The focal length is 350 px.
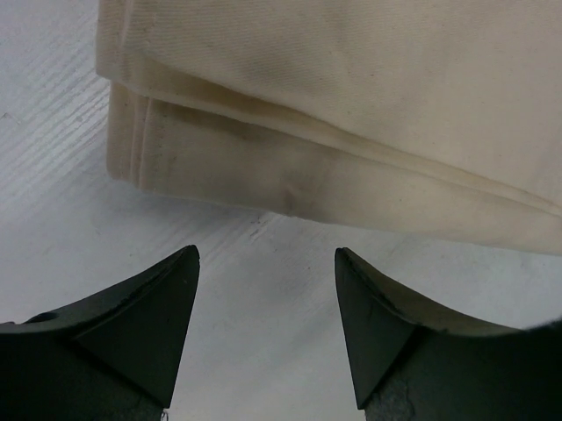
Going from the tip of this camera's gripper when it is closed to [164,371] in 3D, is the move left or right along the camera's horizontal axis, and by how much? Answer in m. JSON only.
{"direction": "left", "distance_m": 0.031}

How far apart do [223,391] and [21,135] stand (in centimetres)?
18.8

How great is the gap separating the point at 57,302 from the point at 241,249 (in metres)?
0.099

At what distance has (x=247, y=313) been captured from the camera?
8.36 inches

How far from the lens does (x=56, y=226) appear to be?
16.4cm

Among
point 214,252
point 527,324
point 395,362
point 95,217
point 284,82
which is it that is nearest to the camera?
point 395,362

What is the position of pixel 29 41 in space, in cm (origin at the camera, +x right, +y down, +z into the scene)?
(-10.0, -6.9, 13.7)

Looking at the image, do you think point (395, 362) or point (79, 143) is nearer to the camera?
point (395, 362)

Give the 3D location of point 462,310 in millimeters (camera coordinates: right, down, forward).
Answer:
(144, 75, 269)

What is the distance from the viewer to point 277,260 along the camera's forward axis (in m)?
0.205

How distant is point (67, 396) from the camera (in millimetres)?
62

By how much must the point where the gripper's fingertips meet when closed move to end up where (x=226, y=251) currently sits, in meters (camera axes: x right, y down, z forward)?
(-0.025, 0.004, 0.044)

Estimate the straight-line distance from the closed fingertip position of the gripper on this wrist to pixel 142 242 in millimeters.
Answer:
72

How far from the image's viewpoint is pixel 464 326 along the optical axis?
2.61 inches

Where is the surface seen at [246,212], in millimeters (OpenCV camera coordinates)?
(-18, -1, 189)

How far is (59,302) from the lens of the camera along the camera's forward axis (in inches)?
6.99

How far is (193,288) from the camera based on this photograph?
0.467 ft

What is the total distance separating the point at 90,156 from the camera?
158 millimetres

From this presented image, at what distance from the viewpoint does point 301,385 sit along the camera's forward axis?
24.8cm

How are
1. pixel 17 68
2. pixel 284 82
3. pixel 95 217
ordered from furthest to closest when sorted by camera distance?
pixel 95 217 → pixel 17 68 → pixel 284 82

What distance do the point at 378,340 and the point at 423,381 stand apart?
26 mm

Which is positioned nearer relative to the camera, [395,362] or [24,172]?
[395,362]

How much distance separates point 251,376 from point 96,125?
0.180 metres

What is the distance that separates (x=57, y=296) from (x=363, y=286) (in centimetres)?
15.9

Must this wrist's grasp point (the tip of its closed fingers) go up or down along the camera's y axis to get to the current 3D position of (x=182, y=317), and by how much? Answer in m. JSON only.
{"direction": "down", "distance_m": 0.021}

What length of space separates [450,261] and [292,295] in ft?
0.392

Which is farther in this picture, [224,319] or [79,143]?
[224,319]
